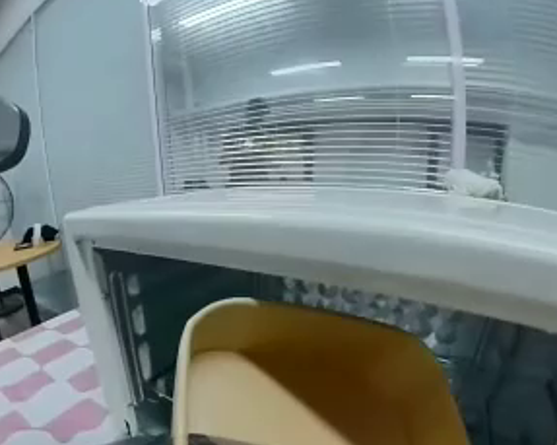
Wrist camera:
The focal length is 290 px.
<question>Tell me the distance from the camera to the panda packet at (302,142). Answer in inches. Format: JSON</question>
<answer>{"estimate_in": null}</answer>
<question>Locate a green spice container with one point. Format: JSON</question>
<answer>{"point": null}</answer>
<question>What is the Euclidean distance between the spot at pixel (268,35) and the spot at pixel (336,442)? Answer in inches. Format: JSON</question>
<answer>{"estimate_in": 43.8}</answer>
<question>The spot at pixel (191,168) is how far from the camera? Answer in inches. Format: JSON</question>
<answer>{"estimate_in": 46.0}</answer>
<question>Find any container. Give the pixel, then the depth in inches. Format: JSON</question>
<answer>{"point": [332, 409], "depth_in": 5.9}</answer>
